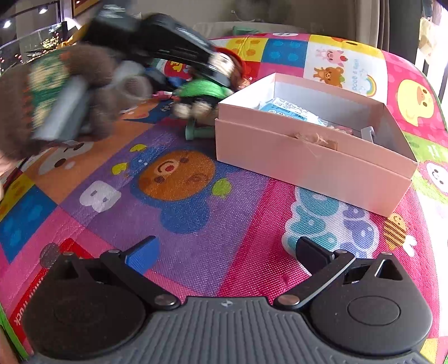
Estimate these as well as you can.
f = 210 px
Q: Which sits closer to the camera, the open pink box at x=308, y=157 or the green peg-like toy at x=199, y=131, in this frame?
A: The open pink box is closer.
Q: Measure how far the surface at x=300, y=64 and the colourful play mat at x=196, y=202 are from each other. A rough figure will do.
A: Looks like 0.40 meters.
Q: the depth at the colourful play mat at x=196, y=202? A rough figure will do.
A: Around 0.19 meters.
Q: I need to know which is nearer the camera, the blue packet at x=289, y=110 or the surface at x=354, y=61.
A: The blue packet at x=289, y=110 is in front.
